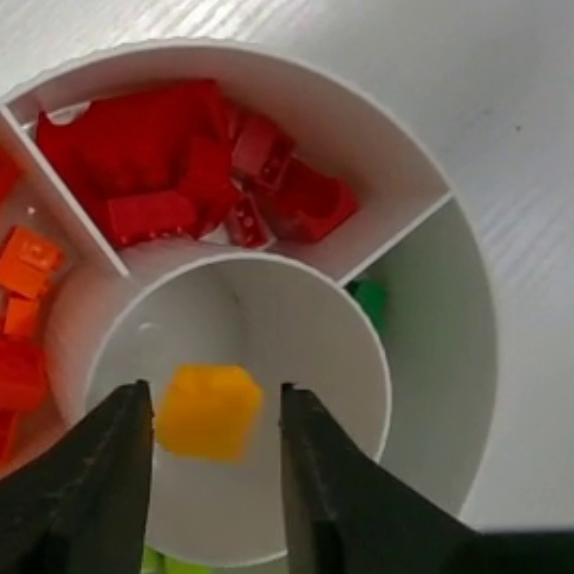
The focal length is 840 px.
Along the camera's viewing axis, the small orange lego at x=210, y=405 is 152mm out.
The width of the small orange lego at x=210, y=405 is 17mm.
